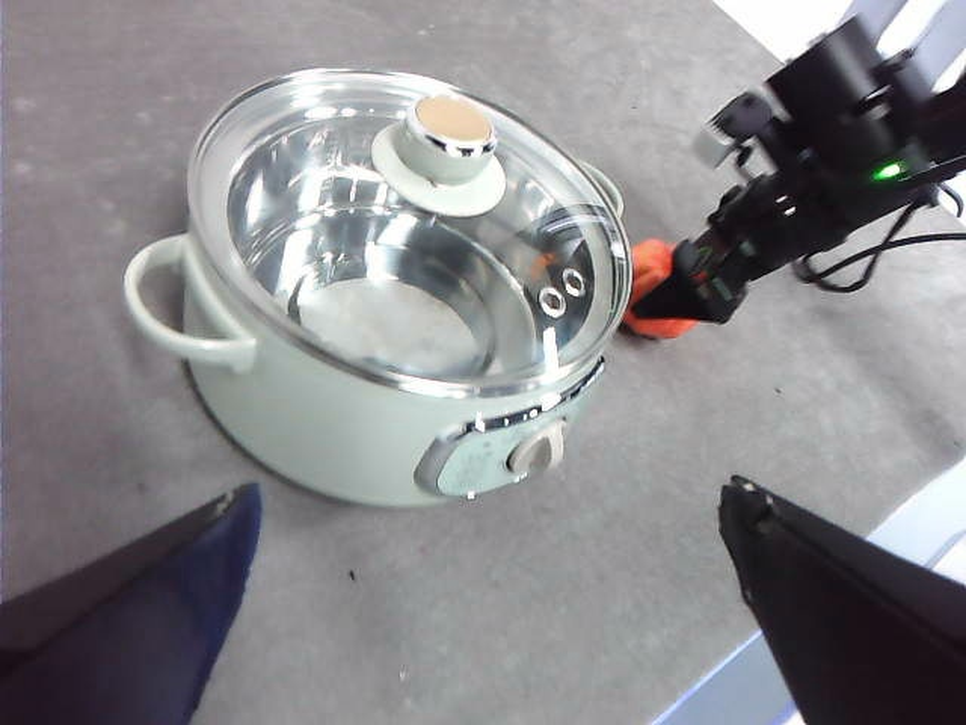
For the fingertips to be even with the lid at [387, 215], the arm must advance 13.6 inches.
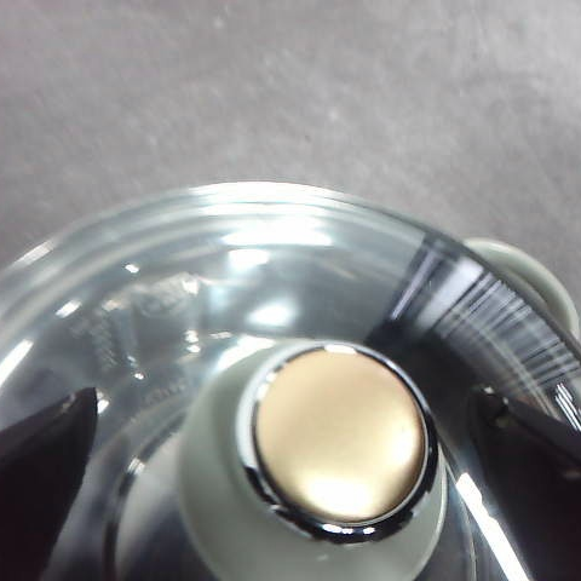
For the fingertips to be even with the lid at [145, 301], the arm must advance 3.3 inches.
